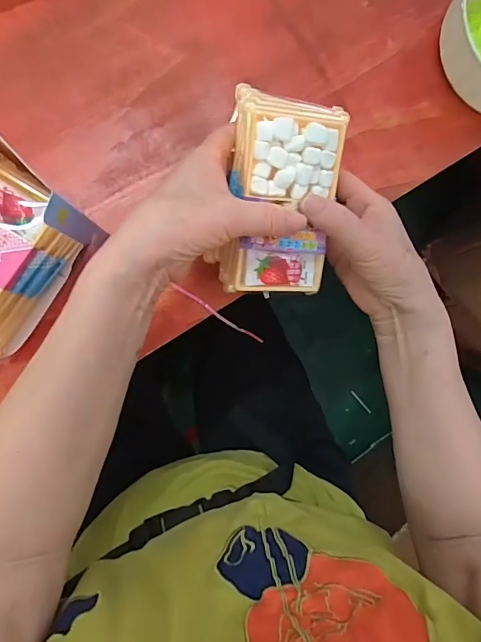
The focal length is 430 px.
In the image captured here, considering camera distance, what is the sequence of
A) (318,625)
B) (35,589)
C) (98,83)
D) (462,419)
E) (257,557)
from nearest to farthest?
(318,625) → (35,589) → (257,557) → (462,419) → (98,83)

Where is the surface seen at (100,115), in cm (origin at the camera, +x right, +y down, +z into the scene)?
(-12.9, -19.4, 39.4)

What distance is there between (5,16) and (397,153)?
1.297 ft

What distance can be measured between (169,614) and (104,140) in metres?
0.369

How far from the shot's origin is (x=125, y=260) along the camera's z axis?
0.265 meters

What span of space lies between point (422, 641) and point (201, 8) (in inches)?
20.26

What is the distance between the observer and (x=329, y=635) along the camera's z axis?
0.234 m

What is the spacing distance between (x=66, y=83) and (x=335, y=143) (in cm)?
26.6

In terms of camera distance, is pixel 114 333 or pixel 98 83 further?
pixel 98 83

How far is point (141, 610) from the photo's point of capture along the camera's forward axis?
0.264m

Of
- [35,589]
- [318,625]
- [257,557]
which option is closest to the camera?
[318,625]

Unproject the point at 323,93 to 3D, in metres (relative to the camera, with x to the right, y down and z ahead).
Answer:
(0.083, -0.228, 0.406)

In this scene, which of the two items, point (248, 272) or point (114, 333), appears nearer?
point (114, 333)

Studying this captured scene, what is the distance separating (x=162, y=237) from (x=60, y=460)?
0.152 meters

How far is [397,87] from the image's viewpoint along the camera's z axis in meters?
0.415

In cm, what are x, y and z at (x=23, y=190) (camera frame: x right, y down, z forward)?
(-15.8, -9.8, 31.8)

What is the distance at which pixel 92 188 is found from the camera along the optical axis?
388mm

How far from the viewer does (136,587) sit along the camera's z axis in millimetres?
285

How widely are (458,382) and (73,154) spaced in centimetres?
38.6

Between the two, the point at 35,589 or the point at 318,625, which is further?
the point at 35,589

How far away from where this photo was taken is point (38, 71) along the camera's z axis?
1.275ft

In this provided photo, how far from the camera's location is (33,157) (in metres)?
0.377

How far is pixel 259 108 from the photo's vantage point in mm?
274
